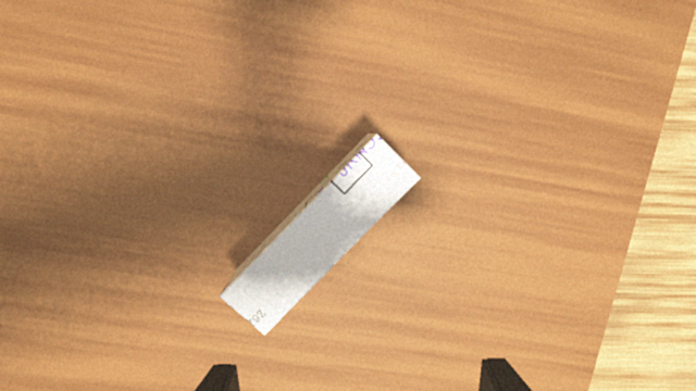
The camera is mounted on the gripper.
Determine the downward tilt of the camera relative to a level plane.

81°

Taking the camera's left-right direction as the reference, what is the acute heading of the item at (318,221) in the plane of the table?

46°

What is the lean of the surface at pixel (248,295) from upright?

90°

